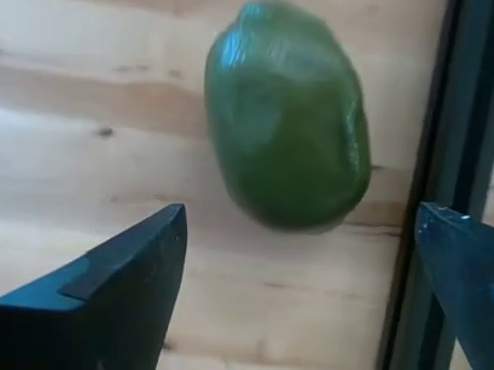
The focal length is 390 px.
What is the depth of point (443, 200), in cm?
14.5
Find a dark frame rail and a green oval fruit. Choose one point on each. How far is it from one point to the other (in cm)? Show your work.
Dark frame rail: pixel (483, 92), depth ≈ 14.0 cm
Green oval fruit: pixel (286, 114), depth ≈ 10.6 cm
Gap in the image plane ≈ 7.3 cm
Depth gap = 14.0 − 10.6 = 3.4 cm
Total distance = √(gap in the image plane² + depth gap²) = √(7.3² + 3.4²) = 8.1 cm
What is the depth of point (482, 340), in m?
0.08
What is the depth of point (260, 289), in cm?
15.9
